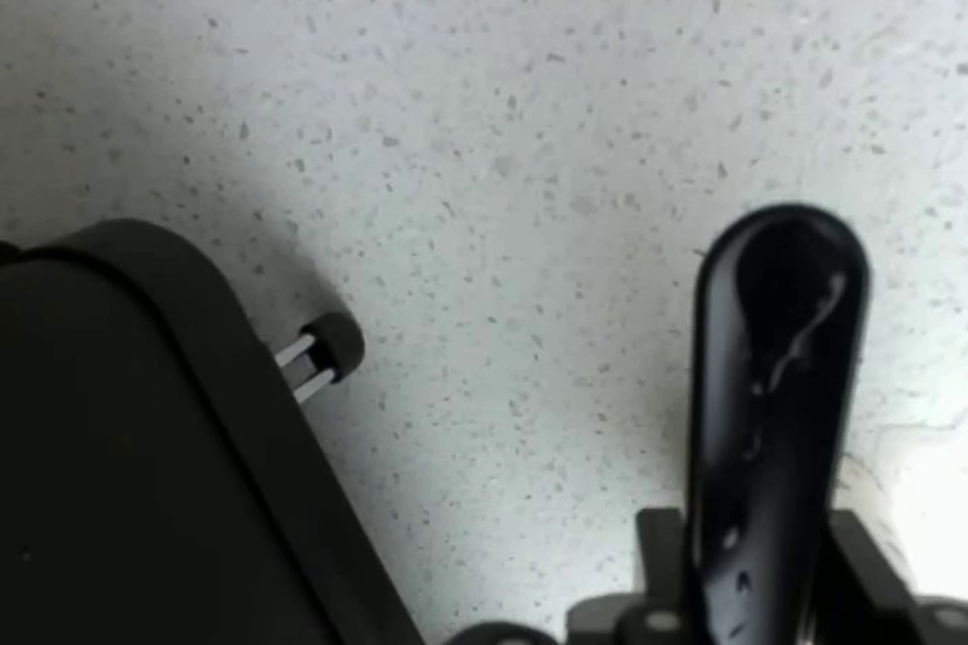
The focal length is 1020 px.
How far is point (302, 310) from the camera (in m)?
0.325
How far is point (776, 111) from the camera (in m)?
0.268
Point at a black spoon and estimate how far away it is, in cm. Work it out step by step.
Position in the image: (774, 373)
Endpoints: (690, 452), (833, 474)
Size in pixels = sqrt((833 - 690)^2 + (474 - 452)^2) = 145 px
Actual size ≈ 1.9 cm
Depth = focal length * actual size / size in pixels = 1020 * 1.9 / 145 = 13.4 cm
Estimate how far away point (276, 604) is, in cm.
24.8
